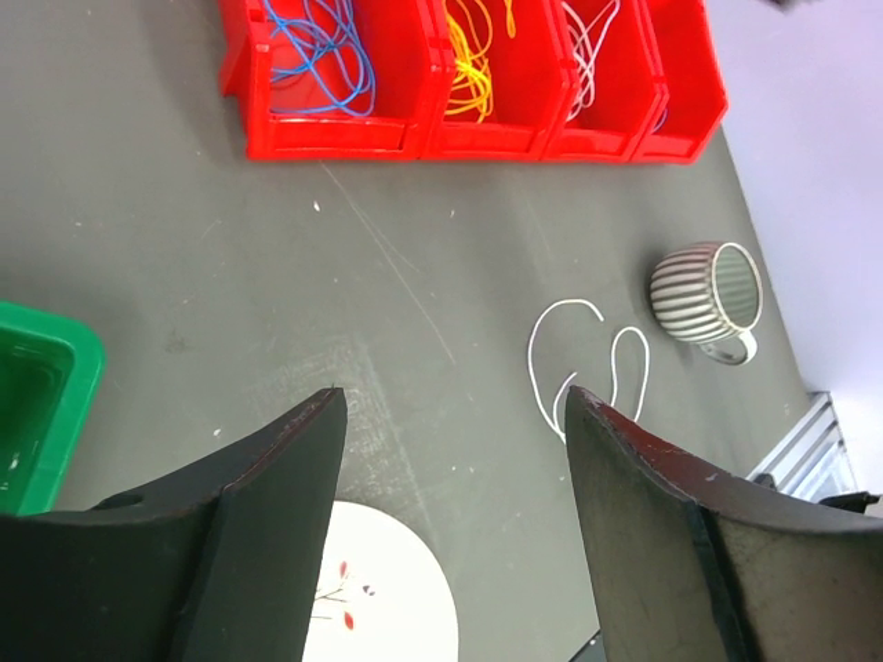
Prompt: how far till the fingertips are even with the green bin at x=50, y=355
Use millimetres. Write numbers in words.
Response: sixty-three millimetres

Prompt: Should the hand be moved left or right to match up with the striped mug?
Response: right

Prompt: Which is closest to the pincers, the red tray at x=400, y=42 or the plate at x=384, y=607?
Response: the plate

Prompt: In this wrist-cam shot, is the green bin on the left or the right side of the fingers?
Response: left

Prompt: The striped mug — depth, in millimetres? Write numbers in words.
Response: four hundred ninety-four millimetres

